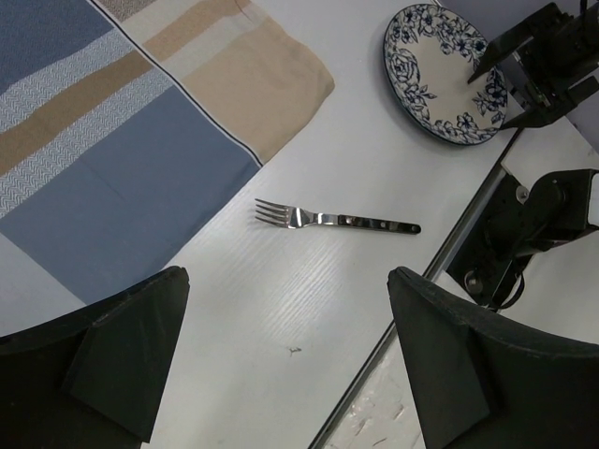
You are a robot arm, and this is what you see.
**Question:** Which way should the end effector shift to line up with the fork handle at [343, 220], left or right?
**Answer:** Right.

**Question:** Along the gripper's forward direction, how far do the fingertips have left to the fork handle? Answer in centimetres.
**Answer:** 18.4 centimetres.

